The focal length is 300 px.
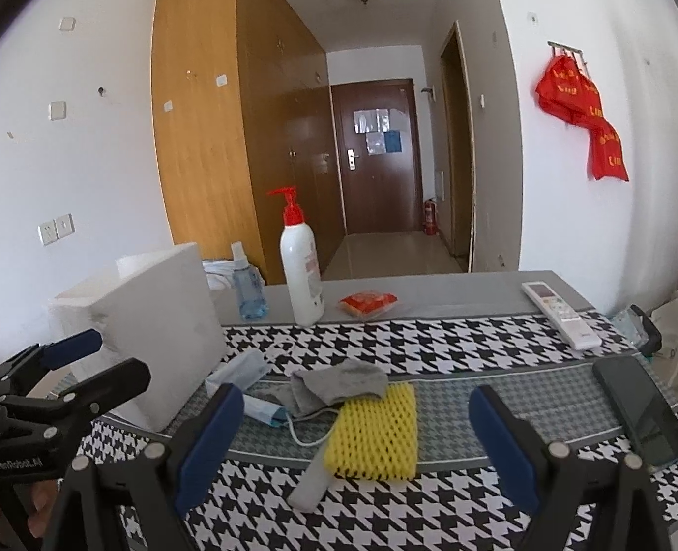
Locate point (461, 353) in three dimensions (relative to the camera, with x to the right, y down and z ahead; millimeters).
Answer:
(146, 91, 329)

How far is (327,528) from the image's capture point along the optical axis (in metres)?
0.159

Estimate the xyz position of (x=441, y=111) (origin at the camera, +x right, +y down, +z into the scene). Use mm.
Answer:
(983, -1663, 2566)

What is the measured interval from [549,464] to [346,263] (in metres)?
2.925

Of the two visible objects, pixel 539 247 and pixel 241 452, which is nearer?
pixel 241 452

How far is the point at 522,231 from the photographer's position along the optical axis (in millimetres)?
1173

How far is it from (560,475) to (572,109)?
4.686 feet

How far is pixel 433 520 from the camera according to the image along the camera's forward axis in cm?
15.2

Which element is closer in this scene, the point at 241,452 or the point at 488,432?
the point at 488,432

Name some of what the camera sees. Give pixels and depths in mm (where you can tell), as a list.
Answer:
- dark phone (645, 417)
- red packet (368, 304): 435 mm
- yellow foam net (375, 436)
- white pump bottle (301, 274): 412 mm
- blue spray bottle (247, 289): 469 mm
- folded blue face mask (237, 372): 308 mm

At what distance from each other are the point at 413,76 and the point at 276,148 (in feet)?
8.393

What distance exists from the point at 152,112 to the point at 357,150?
8.875 feet

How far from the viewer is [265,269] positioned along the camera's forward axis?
1587 millimetres

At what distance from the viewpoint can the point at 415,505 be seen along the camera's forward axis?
0.549 feet

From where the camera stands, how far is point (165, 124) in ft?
4.393

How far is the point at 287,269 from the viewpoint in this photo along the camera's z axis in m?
0.412

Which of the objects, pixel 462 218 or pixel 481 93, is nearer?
pixel 481 93

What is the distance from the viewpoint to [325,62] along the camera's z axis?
10.258ft
